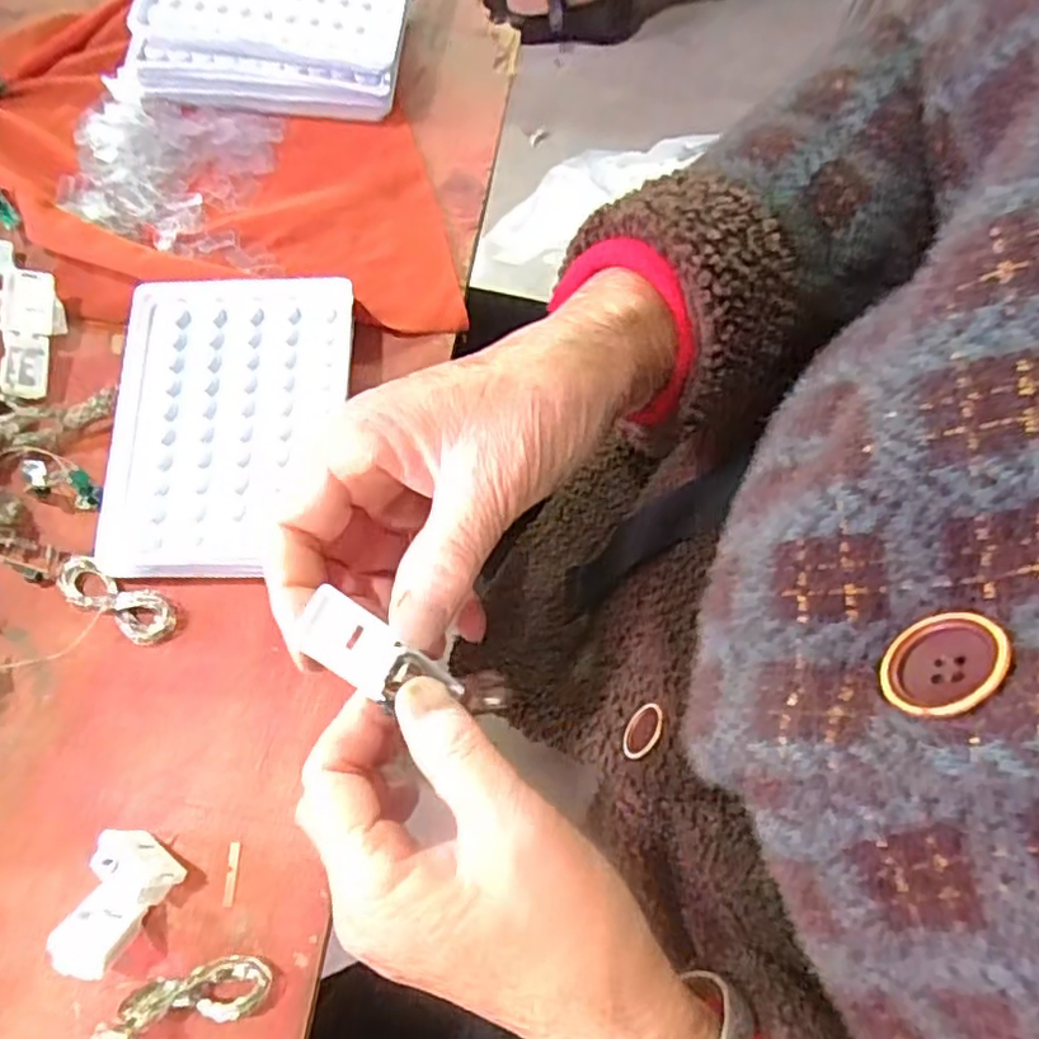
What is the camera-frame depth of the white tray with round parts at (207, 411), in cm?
32.0
